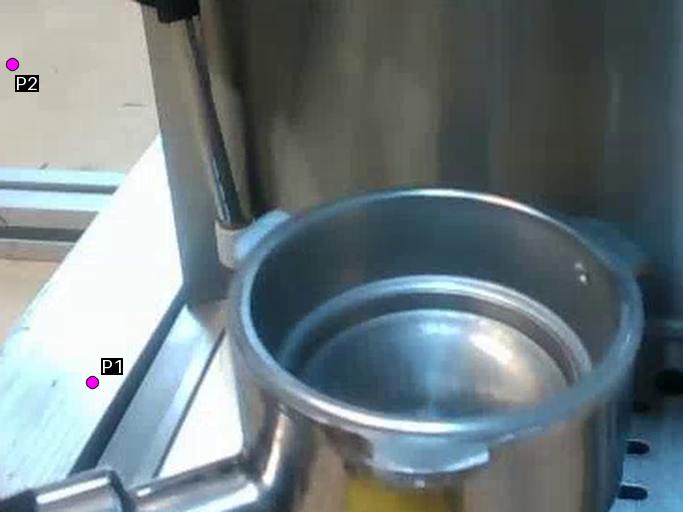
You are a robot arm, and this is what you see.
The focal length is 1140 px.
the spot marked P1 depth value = 36.7 centimetres
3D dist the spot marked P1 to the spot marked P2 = 37.0 centimetres
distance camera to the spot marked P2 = 68.4 centimetres
